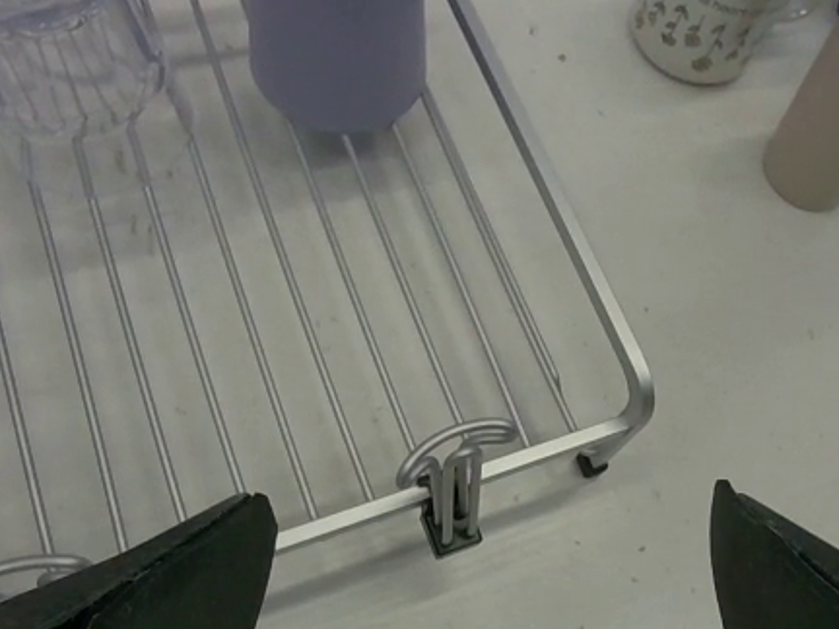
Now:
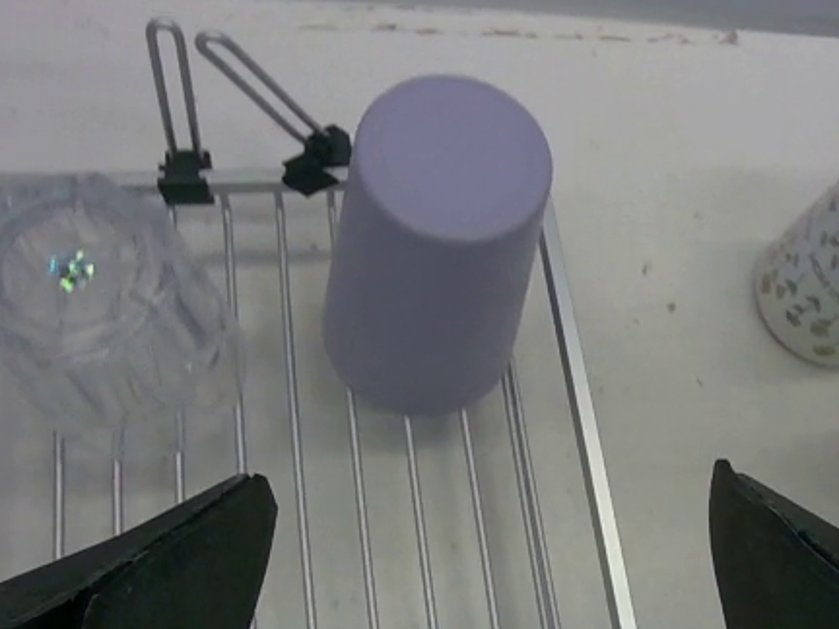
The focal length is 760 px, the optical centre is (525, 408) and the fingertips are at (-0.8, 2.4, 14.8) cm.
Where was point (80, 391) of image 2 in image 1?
[36, 81]
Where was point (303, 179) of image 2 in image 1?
out of view
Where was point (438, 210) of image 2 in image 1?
out of view
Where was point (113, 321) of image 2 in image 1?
out of view
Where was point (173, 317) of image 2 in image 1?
[116, 4]
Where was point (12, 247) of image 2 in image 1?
out of view
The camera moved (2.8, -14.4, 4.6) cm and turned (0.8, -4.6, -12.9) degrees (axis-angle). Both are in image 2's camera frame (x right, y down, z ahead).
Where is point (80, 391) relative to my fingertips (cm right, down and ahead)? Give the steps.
Match in image 1: (36, 81)
Lens distortion: small
With the camera's turn undone = (36, 81) rotated by (-0.8, 4.6, 12.9) degrees = (199, 18)
Shift in y = 18 - 391 = -373 px
Pixels from centre = 18 - 408 = -390 px
Depth = (focal length · move down - pixels from centre · move ahead) / shift = (760 · (-14.4) - (-390) · 4.6) / (-373) = (-10944 - (-1794)) / (-373) = -9150 / (-373) = 24.5 cm
Right of the camera = (x - centre x) · depth / focal length = (80 - 525) · 24.5 / 760 = -14.3 cm
Down from the camera = (y - centre y) · depth / focal length = (391 - 408) · 24.5 / 760 = -0.5 cm
From the fingertips = (right, down, depth) - fingertips = (-14.3, -0.5, 24.5) - (-0.8, 2.4, 14.8) = (-13.5, -2.9, 9.7) cm
Between the fingers? no
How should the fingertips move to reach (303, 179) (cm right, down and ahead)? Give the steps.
Match in image 1: out of view, so can't triangulate
Estimated depth ≈ 32.6 cm
Right of the camera = (x - centre x) · depth / focal length = (303 - 525) · 32.6 / 760 = -9.5 cm
Down from the camera = (y - centre y) · depth / focal length = (179 - 408) · 32.6 / 760 = -9.8 cm
From the fingertips = (right, down, depth) - fingertips = (-9.5, -9.8, 32.6) - (-0.8, 2.4, 14.8) = (-8.7, -12.2, 17.8) cm
Between the fingers? no
